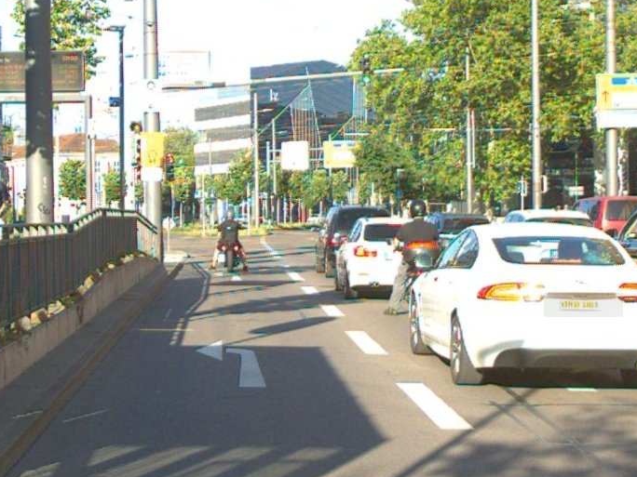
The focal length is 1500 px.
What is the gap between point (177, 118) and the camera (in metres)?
43.5

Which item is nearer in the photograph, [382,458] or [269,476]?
[269,476]

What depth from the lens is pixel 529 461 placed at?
381 inches

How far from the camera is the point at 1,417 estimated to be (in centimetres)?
1045

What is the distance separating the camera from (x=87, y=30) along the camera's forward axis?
28296 millimetres

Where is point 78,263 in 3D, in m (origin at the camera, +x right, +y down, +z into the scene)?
(-3.13, 0.32, 19.49)

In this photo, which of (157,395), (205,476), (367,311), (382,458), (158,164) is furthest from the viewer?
(158,164)

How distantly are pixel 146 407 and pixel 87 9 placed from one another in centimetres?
1735

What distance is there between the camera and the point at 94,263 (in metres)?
21.7

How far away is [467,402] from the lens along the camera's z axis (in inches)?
498

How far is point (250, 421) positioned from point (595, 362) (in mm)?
3384

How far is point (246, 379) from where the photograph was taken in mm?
14076

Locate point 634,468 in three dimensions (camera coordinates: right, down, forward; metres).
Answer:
(1.96, 1.36, 9.50)

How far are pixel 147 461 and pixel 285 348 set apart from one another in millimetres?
7848

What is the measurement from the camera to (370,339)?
18569 mm

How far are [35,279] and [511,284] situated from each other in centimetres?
485

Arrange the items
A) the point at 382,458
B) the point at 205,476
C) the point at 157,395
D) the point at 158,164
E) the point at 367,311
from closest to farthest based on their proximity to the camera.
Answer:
the point at 205,476, the point at 382,458, the point at 157,395, the point at 367,311, the point at 158,164

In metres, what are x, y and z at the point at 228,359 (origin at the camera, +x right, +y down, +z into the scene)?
(-0.96, 1.23, 15.98)

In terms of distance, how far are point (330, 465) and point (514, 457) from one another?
4.09 feet

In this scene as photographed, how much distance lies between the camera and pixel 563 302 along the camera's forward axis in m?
13.2

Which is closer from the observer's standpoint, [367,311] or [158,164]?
[367,311]

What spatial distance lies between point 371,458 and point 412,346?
8286mm

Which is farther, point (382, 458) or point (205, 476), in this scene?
point (382, 458)
